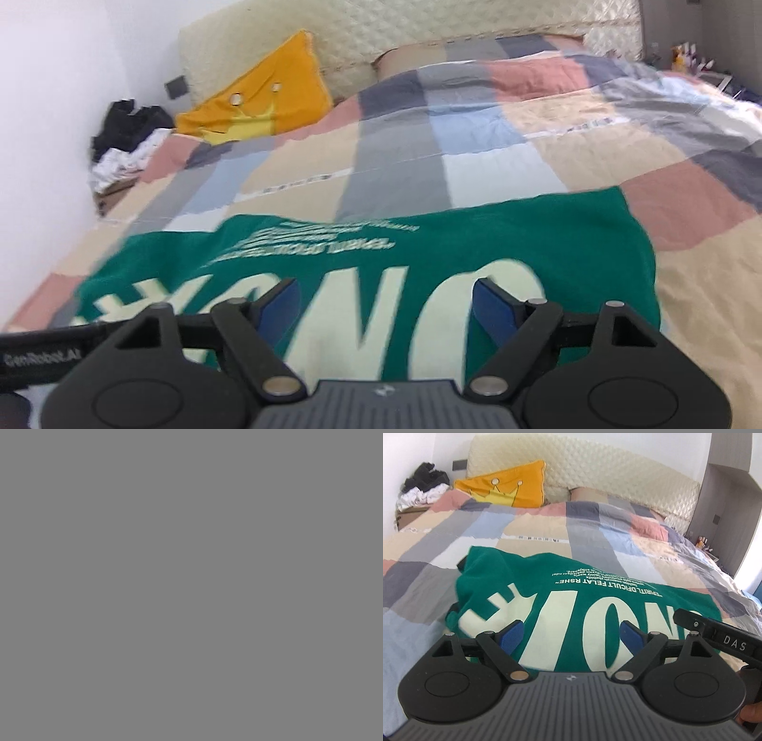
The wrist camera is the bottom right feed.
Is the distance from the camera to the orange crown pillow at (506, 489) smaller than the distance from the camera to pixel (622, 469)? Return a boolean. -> true
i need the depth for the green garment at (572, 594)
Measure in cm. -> 25.3 centimetres
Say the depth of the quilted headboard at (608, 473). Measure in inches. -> 41.3 inches
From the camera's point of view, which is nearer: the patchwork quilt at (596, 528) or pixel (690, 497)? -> the patchwork quilt at (596, 528)
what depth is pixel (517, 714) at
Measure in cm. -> 4.1 centimetres
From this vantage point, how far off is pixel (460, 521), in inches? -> 24.6 inches
